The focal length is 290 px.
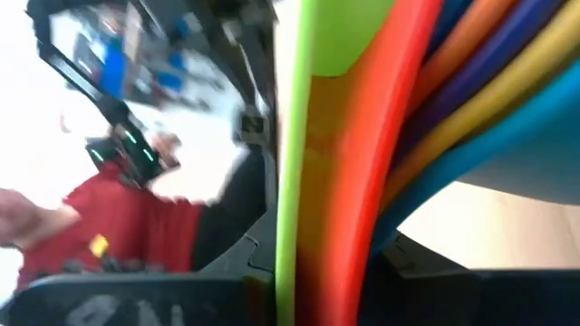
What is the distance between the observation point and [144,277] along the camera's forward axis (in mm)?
34

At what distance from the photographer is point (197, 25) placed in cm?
28.2

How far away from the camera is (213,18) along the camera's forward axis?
0.924 feet

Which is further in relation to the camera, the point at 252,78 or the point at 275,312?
the point at 252,78

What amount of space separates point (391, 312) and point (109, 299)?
0.177 feet

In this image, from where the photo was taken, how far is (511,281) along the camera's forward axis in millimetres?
34

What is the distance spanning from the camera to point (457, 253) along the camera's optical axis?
18.2 centimetres

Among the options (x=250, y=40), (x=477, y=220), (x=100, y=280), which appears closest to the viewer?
(x=100, y=280)

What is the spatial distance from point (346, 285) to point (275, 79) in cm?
40.1

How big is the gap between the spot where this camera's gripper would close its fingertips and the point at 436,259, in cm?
5.1

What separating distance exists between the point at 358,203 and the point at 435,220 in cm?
16.9

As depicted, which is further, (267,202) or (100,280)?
(267,202)

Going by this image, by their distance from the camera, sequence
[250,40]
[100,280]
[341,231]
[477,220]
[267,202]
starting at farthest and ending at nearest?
[267,202] → [250,40] → [477,220] → [341,231] → [100,280]

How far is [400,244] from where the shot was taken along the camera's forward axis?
69 mm

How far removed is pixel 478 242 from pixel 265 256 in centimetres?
16.2

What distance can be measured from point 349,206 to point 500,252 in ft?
0.510

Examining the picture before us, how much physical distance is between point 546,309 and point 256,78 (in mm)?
305

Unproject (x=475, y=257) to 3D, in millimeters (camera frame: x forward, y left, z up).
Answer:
(173, -110, -56)

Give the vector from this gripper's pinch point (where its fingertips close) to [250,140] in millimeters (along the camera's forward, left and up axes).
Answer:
(292, 63, 48)

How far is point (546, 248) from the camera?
0.146 meters

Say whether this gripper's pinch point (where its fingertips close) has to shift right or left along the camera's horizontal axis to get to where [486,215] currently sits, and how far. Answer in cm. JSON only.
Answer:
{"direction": "right", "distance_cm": 10.4}

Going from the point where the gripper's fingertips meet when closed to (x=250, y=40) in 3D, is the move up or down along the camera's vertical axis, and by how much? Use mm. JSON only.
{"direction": "up", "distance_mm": 140}

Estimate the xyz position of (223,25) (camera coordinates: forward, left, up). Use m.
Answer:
(0.285, 0.064, 0.133)

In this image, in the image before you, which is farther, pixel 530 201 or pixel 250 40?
pixel 250 40

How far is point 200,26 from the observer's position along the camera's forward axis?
0.925ft

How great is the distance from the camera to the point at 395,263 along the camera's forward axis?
62 mm

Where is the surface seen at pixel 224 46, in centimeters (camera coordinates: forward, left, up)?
(29.2, 6.5, 11.6)
